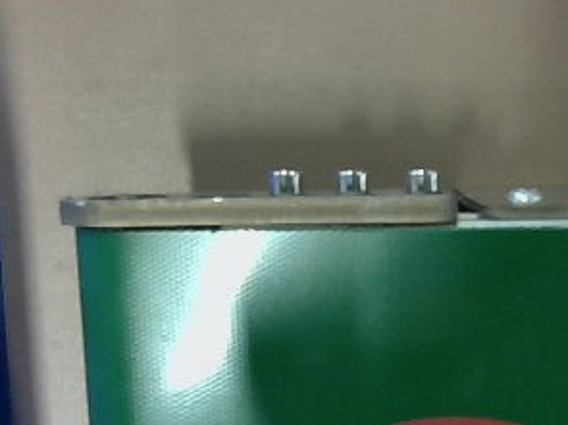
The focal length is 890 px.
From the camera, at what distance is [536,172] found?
243 millimetres

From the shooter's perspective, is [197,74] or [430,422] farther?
[197,74]

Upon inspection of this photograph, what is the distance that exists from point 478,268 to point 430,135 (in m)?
0.074

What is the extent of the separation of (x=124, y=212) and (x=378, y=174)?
8.6cm

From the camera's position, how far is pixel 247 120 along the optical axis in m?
0.251

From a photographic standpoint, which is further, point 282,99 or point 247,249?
point 282,99

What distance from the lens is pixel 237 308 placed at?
186 millimetres

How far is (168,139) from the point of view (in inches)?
10.01

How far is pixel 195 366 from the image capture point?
0.617 ft

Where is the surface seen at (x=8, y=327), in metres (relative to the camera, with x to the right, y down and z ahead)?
(-0.078, 0.033, 0.265)

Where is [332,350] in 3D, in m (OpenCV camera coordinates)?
(0.010, 0.029, 0.185)

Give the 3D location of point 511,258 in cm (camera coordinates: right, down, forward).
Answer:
(4.6, 0.9, 17.8)

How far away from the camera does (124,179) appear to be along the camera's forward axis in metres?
0.257

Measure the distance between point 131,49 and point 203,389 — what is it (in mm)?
107

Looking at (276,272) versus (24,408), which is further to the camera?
(24,408)

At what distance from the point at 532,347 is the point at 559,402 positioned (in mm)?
13

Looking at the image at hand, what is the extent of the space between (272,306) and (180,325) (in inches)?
0.77

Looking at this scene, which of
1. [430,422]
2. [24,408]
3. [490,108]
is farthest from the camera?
[24,408]

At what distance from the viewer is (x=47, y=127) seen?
0.258 metres

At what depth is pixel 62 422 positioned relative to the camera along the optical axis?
0.873 feet

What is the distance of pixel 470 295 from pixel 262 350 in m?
0.045

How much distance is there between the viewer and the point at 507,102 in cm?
24.3

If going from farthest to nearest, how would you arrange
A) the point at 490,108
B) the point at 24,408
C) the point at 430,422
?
1. the point at 24,408
2. the point at 490,108
3. the point at 430,422
